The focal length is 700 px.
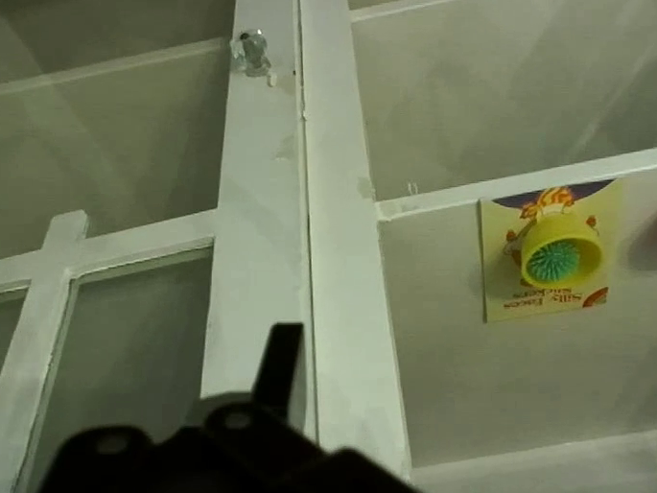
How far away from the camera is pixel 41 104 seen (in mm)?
764

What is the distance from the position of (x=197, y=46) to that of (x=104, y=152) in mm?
169

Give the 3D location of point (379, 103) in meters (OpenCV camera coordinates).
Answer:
(0.056, -0.158, 0.772)

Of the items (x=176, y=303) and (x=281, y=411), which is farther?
(x=176, y=303)

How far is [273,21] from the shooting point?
2.103ft

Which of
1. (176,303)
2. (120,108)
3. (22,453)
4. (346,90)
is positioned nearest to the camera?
(22,453)

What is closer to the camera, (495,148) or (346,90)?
(346,90)

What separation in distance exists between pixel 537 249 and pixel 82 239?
12.60 inches

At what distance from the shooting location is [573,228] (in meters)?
0.484

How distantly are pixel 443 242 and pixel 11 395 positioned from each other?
304 mm

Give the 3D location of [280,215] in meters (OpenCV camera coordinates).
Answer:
(-0.031, -0.020, 0.463)

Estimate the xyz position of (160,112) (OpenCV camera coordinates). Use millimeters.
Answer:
(-179, -144, 766)

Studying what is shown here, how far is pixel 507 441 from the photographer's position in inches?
30.04

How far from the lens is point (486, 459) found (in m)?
0.780

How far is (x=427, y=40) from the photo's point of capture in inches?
28.24

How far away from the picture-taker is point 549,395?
2.283 ft

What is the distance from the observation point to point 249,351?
0.395m

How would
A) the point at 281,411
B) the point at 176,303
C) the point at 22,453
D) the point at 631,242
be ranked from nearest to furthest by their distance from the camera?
the point at 281,411, the point at 22,453, the point at 176,303, the point at 631,242

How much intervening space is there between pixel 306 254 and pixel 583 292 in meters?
0.261

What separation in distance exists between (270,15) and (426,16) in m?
0.159

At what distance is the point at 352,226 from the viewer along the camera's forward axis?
0.466m

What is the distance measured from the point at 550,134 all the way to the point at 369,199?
0.414m
